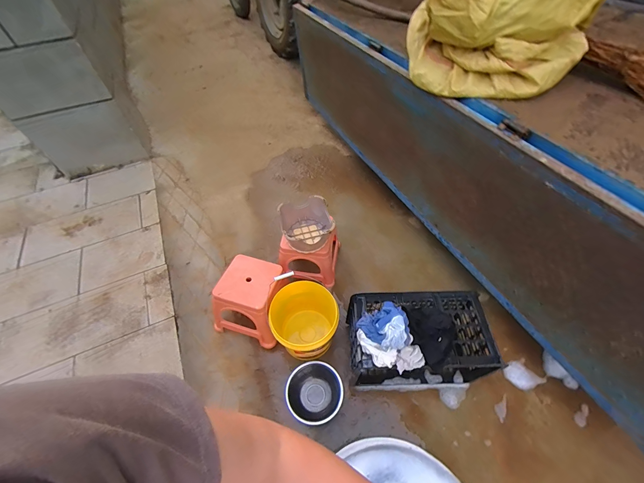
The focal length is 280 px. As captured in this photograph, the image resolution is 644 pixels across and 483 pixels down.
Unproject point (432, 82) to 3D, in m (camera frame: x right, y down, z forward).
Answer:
(0.396, -0.572, 1.017)

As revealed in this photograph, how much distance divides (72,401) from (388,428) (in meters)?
1.193

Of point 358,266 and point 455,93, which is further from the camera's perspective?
point 358,266

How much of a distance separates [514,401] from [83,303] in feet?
6.896

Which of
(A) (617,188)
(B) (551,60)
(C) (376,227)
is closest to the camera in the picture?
(A) (617,188)

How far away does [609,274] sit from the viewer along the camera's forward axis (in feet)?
2.488

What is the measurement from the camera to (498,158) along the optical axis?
2.922 ft

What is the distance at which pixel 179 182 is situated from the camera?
2.007m

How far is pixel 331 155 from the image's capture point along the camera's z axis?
2029 mm

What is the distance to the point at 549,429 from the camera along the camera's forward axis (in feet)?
3.606

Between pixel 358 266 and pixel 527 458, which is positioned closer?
pixel 527 458

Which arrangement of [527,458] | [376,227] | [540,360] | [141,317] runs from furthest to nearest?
[376,227] > [141,317] > [540,360] > [527,458]

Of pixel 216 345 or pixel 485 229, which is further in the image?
pixel 216 345

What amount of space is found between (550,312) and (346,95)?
1597mm

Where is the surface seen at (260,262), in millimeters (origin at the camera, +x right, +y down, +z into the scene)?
(-264, 91, 1209)

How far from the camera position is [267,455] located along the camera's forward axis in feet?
0.893

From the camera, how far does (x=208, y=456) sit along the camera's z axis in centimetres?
20.2

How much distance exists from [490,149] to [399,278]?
0.774 metres

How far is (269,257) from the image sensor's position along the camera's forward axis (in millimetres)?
1682

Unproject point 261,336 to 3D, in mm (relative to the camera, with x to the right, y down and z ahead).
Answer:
(-261, 412, 1224)

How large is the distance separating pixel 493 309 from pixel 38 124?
3.151 metres

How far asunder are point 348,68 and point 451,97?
889 millimetres

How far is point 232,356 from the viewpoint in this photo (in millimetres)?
1258
